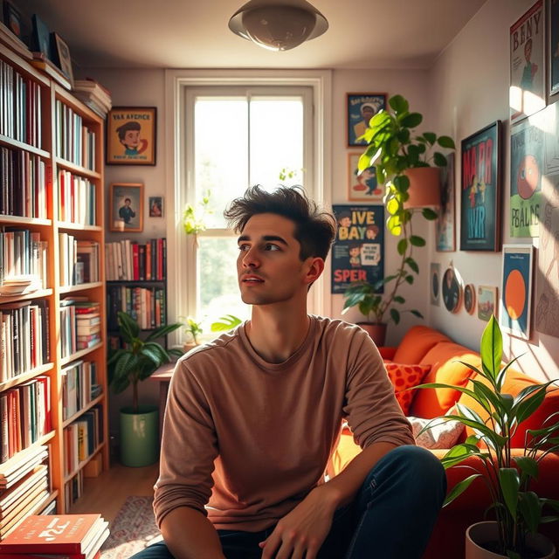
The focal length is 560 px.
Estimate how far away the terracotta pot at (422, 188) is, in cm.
343.4
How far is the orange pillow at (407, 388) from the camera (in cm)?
299.0
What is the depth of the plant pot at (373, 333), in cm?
376.2
